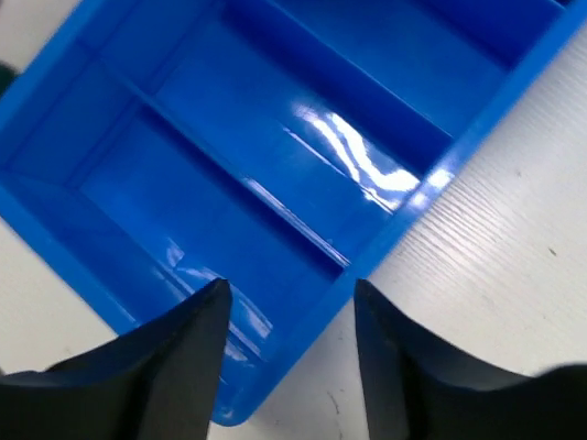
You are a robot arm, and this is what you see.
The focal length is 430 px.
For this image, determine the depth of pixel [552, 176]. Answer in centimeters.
around 25.3 cm
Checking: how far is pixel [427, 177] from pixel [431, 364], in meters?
around 0.122 m
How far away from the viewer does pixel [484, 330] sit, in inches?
around 9.8 in
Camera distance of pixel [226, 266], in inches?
around 11.0 in
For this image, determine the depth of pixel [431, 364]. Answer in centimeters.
around 7.7 cm
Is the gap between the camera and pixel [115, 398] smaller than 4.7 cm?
nope
